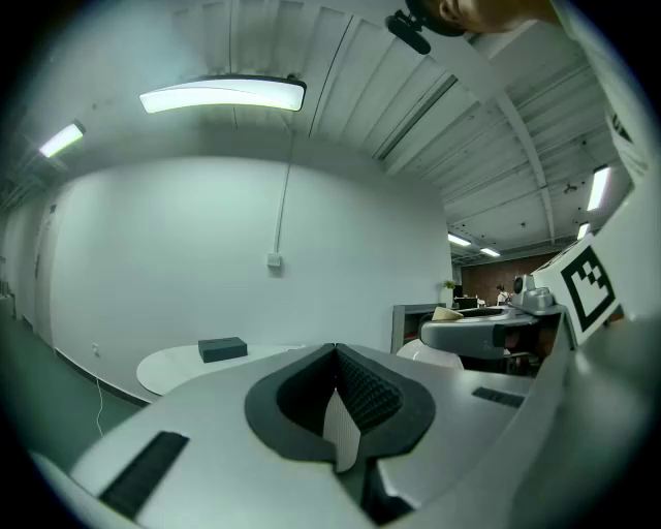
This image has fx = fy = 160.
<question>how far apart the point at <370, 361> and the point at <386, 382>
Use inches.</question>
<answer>0.8 inches</answer>
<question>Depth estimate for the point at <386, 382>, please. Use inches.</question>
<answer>2.4 inches</answer>
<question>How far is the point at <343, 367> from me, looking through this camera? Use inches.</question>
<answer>3.7 inches</answer>
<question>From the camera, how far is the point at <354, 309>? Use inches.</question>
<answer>46.8 inches</answer>
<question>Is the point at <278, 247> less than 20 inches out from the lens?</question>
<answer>nope</answer>
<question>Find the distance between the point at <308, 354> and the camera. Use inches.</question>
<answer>3.5 inches</answer>
